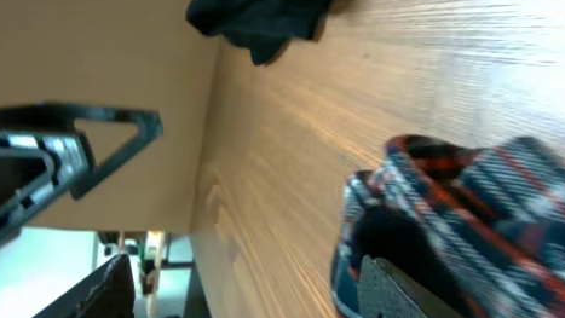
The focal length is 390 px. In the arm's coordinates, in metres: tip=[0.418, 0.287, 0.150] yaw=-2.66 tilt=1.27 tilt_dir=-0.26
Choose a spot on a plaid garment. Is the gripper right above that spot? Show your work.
Plaid garment: at (493, 200)
Spot straight below the gripper: (466, 268)
Gap right in the image: about 0.000 m
Gap up in the image: about 0.021 m
Image right, in the arm's axes = (cos(yaw), sin(yaw)) = (cos(-2.66), sin(-2.66)) = (-0.886, -0.463)
Image up, in the arm's axes = (-sin(yaw), cos(yaw)) = (0.463, -0.886)
Move = gap right * image right + gap up * image up = 0.000 * (-0.886, -0.463) + 0.021 * (0.463, -0.886) = (0.010, -0.019) m
New position = tip + move = (0.418, 0.287) + (0.010, -0.019) = (0.428, 0.268) m
Distance to move = sqrt(0.010^2 + (-0.019)^2) = 0.021 m
Lined up (within 0.02 m)? 0.021 >= 0.02, so no
